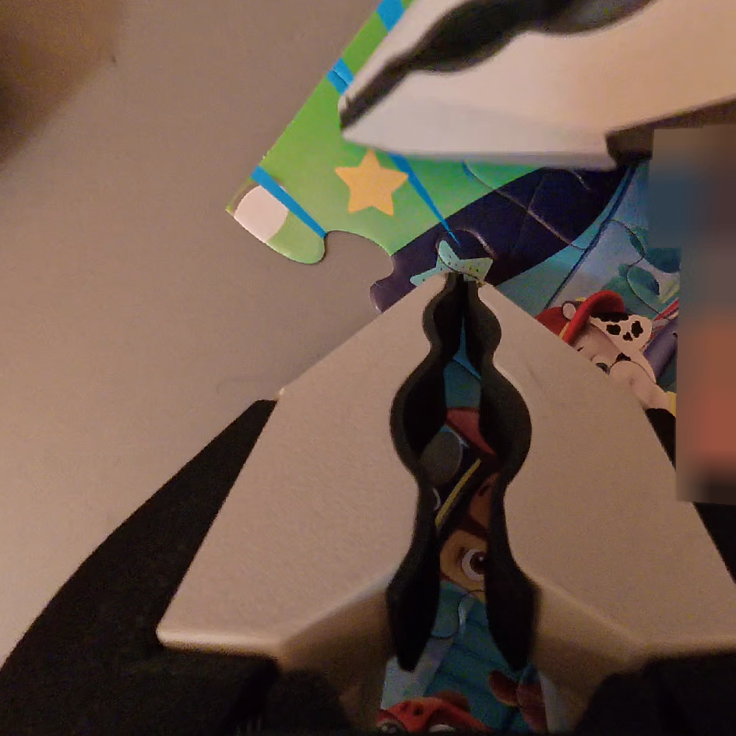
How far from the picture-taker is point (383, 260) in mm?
151

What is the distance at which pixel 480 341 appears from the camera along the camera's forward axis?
0.122 m

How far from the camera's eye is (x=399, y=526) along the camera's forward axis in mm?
77

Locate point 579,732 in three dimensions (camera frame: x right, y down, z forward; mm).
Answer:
(20, 33, 55)

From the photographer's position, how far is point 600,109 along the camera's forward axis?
0.341ft

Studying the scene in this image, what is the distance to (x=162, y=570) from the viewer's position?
3.04 inches

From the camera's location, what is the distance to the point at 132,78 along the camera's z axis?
0.482 ft

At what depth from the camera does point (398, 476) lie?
0.277 feet

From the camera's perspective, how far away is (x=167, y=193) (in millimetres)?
146

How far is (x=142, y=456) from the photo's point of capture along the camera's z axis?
5.56 inches

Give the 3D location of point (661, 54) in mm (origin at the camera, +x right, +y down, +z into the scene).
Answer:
(50, -53, 97)
